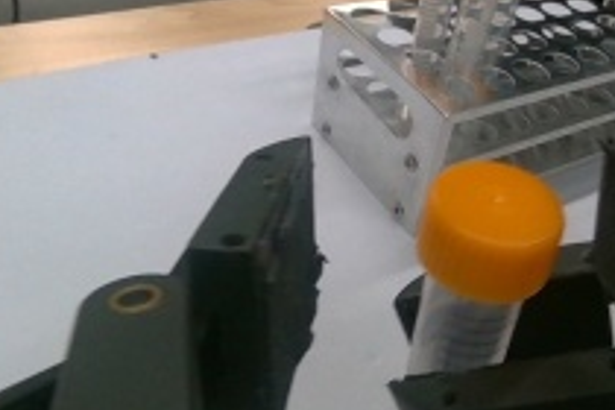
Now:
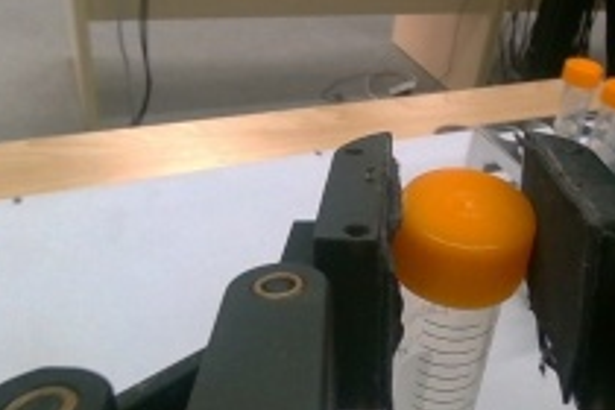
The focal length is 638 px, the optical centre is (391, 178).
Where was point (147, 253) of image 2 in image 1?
out of view
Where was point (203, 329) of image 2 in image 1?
out of view
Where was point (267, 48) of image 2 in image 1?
out of view
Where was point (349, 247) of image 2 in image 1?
on the gripper
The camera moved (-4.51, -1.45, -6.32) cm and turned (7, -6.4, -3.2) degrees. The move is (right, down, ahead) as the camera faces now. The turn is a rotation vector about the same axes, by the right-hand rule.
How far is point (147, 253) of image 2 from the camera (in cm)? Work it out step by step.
Match in image 1: out of view, so can't triangulate
Estimated depth: about 36.4 cm
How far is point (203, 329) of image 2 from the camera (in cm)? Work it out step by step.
Match in image 1: out of view, so can't triangulate
Estimated depth: about 32.4 cm
